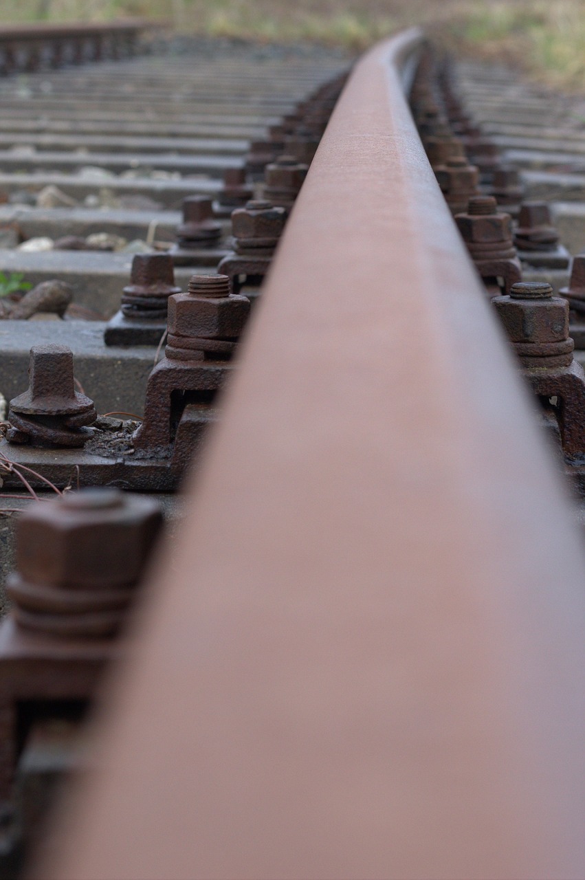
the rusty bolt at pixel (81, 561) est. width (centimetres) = 4.0
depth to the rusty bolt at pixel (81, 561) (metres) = 0.526
